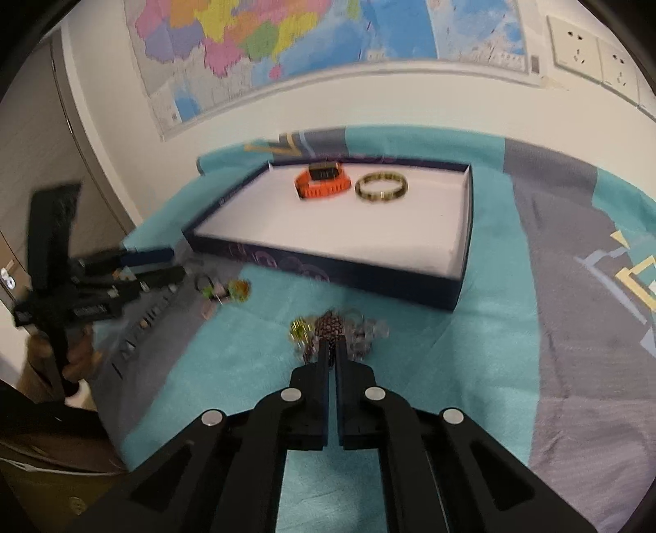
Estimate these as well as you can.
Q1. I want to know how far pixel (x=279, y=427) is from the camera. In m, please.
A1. ~0.061 m

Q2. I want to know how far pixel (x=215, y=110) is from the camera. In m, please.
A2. ~0.435 m

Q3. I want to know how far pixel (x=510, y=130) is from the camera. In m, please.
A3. ~0.243 m

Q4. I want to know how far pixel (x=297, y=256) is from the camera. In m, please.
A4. ~0.187 m

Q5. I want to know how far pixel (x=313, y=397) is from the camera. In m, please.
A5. ~0.080 m

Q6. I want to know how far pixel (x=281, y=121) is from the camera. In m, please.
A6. ~0.410 m

